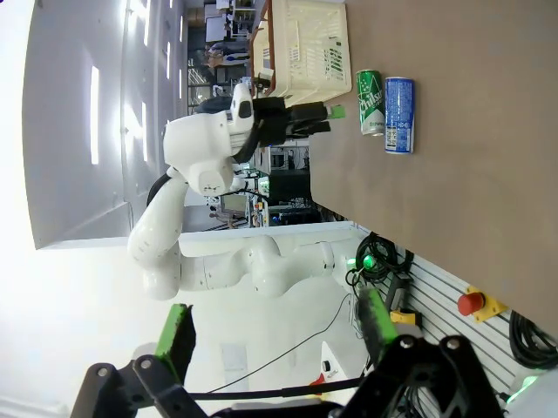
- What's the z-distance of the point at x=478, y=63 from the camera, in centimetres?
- Somewhere near 32.6 centimetres.
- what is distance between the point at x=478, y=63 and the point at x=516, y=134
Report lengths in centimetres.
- 11.6 centimetres or so.
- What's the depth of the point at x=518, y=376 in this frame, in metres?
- The point at x=518, y=376 sits about 0.375 metres away.
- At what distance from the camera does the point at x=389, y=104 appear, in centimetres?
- Roughly 49.5 centimetres.
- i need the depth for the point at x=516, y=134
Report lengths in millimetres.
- Roughly 289 millimetres from the viewpoint.
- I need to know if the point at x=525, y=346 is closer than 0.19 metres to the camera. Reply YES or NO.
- NO
